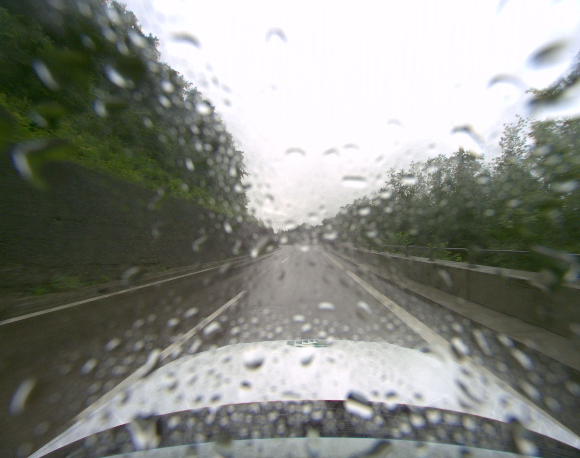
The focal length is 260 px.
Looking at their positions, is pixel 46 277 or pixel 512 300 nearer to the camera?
pixel 512 300

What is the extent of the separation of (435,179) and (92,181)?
47624 millimetres

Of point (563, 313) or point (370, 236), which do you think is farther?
point (370, 236)

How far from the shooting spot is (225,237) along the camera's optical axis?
2698 cm

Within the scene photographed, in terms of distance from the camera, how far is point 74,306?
707cm

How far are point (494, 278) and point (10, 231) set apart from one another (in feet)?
39.0

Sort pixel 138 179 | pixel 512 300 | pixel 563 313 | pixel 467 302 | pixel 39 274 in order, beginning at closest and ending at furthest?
1. pixel 563 313
2. pixel 512 300
3. pixel 467 302
4. pixel 39 274
5. pixel 138 179

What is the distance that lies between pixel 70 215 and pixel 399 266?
12024mm

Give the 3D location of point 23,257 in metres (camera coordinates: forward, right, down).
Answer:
(7.87, -7.46, 0.79)

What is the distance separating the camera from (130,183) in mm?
14471

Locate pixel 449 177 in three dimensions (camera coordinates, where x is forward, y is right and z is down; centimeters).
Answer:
(3753, 2345, -747)

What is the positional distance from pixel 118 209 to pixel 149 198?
9.39ft

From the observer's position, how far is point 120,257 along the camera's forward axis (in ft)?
37.4

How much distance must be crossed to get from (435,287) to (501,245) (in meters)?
4.71

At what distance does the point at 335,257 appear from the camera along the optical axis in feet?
125

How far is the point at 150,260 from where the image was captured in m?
13.3

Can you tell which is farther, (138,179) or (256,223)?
(256,223)

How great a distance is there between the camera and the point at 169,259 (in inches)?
592

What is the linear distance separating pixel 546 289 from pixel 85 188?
14.0 metres

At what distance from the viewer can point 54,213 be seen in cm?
927

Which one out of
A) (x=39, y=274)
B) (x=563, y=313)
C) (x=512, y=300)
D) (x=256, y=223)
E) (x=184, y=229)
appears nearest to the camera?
(x=563, y=313)

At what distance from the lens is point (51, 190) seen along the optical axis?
9.41 meters

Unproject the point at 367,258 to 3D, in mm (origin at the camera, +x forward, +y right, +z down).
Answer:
(15734, 4748, 1775)
